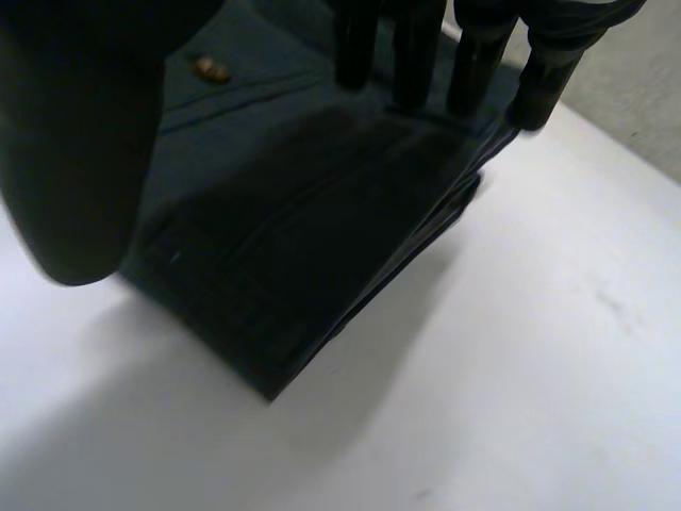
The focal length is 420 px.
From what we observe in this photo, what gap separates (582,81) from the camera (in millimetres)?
541

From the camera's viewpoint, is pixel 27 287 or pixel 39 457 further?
pixel 27 287

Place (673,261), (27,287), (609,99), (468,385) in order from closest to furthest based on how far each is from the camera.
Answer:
(27,287) → (468,385) → (673,261) → (609,99)

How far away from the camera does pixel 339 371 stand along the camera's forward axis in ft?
0.515

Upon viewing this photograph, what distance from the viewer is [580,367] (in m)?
0.212

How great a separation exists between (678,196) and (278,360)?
0.561m

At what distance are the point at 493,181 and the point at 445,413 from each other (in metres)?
0.199

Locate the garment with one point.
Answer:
(297,245)

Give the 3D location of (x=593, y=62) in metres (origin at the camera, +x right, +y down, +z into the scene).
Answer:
(0.326, -0.241, 0.527)

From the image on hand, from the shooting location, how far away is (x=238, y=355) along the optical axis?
0.466 feet

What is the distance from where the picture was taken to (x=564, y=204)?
333mm

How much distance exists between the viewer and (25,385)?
115 millimetres

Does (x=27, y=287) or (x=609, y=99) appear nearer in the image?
(x=27, y=287)

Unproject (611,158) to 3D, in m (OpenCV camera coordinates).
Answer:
(0.318, -0.109, 0.482)

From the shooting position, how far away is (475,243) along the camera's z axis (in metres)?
0.247

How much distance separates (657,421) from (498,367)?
9.5 cm

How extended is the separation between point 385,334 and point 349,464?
5.6cm

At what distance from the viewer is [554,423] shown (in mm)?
182
